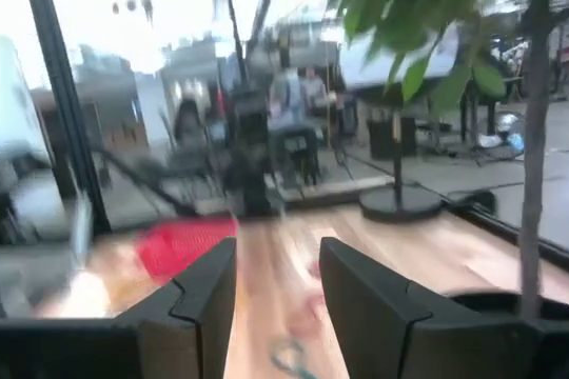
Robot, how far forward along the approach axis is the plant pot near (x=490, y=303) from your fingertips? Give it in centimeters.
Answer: It's 12.0 cm.
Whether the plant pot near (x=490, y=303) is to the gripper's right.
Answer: yes
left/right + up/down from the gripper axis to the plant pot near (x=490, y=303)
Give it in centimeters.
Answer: The gripper should go 17.7 cm to the right and 11.7 cm down.
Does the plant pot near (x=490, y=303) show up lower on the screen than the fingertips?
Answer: Yes.
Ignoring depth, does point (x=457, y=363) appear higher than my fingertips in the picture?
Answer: No.
